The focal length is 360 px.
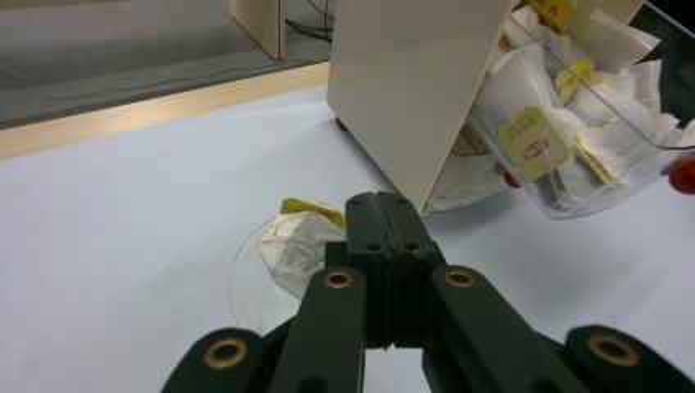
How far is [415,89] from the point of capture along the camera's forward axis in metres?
0.232

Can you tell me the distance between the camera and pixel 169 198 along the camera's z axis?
10.69 inches

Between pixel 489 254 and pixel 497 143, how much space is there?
116mm

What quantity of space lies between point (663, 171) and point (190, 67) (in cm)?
175.6

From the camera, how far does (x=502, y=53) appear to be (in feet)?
0.713

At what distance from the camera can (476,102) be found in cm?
19.7

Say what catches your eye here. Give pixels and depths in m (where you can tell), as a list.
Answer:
- dish [240,284]: 0.233 m
- white tea bag [294,246]

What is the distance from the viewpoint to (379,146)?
0.951ft

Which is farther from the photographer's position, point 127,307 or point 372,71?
point 372,71

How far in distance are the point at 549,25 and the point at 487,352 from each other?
242 mm

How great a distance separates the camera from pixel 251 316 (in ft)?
0.720

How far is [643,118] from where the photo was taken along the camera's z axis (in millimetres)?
205

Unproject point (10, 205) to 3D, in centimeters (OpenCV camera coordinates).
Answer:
(-23.6, 0.6, 24.8)

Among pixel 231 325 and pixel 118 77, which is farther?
pixel 118 77

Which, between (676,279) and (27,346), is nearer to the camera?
(27,346)

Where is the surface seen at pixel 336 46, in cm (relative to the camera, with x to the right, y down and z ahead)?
(-0.9, -12.7, 29.9)

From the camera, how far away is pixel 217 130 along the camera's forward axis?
332mm

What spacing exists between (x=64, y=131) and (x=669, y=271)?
1.794 feet
